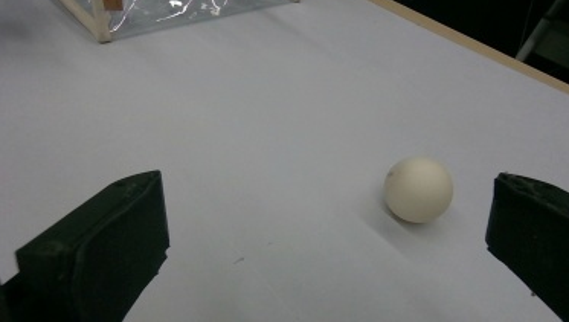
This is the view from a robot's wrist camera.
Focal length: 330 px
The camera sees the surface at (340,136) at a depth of 25.5 centimeters.
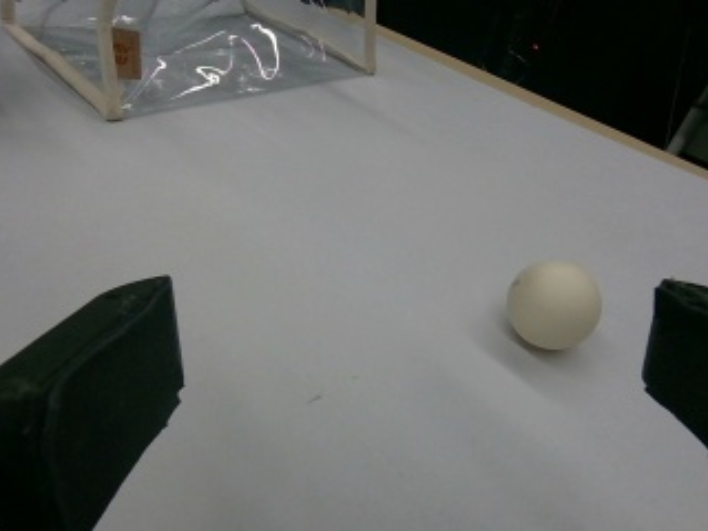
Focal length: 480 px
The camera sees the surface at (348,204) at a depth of 28.8 centimeters.
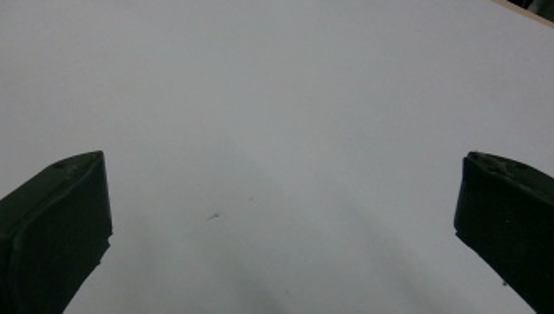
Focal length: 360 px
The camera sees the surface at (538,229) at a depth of 7.4 centimeters.
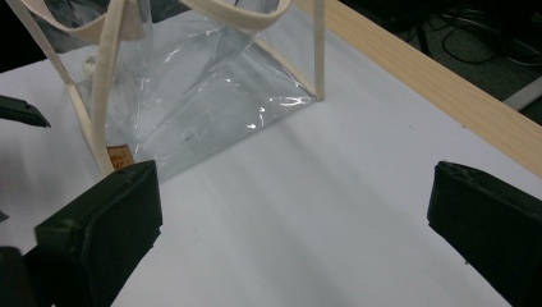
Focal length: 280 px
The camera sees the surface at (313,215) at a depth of 25.3 centimeters.
